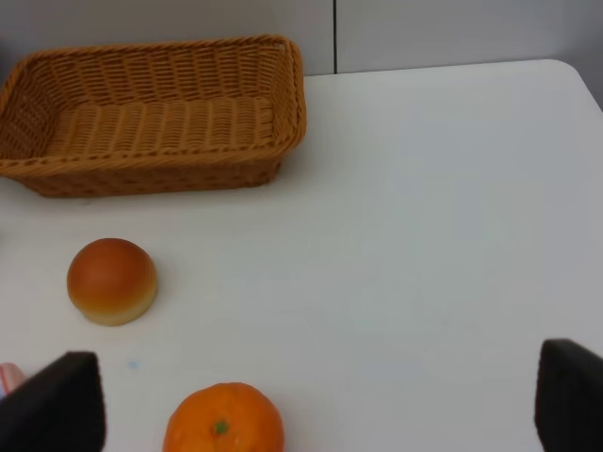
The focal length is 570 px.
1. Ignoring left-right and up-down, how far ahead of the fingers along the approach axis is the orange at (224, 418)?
15.9 cm
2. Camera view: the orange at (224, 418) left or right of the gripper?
left
